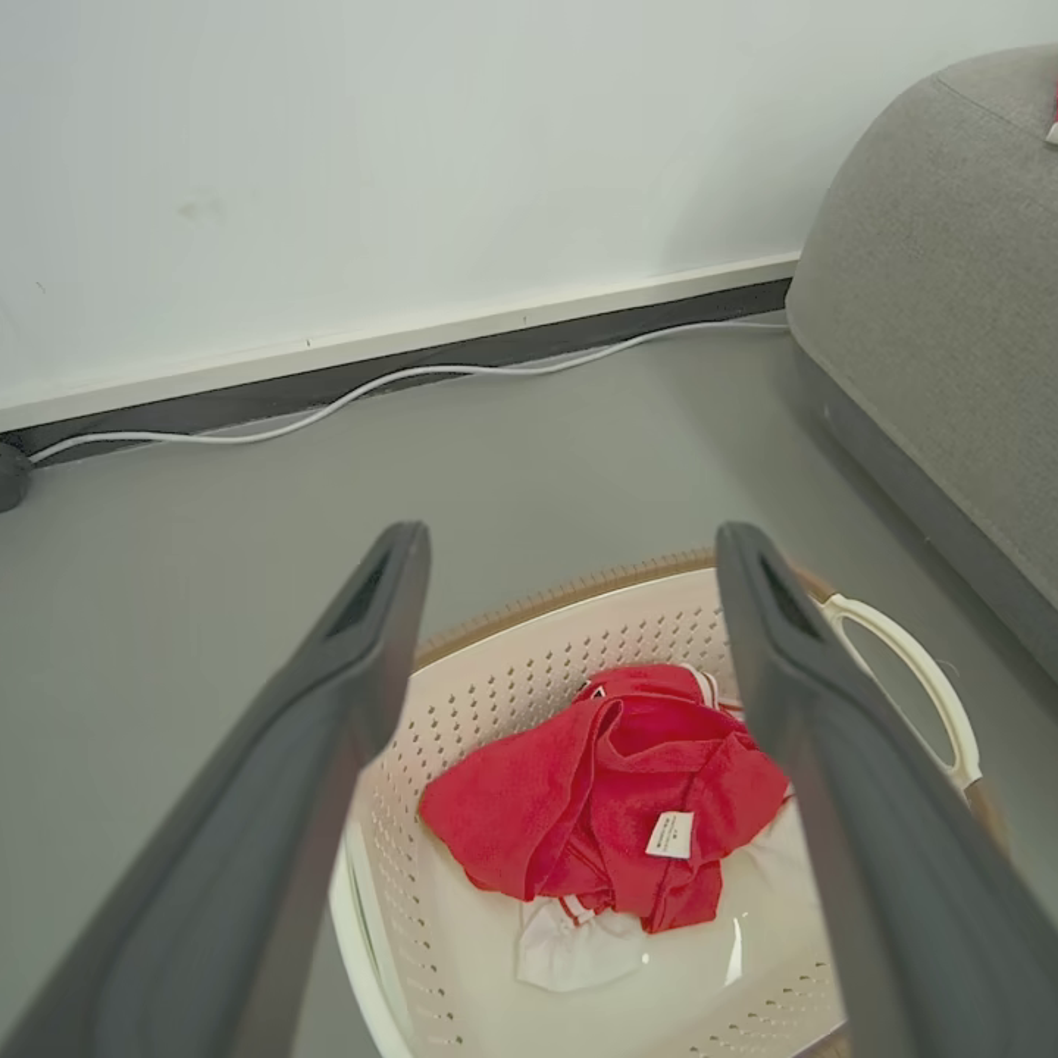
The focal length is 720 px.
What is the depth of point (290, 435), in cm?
59.4
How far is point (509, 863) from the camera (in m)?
0.367
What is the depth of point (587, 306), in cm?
65.5
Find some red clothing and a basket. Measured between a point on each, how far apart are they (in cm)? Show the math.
Red clothing: pixel (544, 805), depth ≈ 37.2 cm
Basket: pixel (728, 994), depth ≈ 36.6 cm
Difference in the image plane ≈ 13.7 cm
Depth difference = 37.2 − 36.6 = 0.6 cm
Distance = √(difference in the image plane² + depth difference²) = √(13.7² + 0.6²) = 13.7 cm
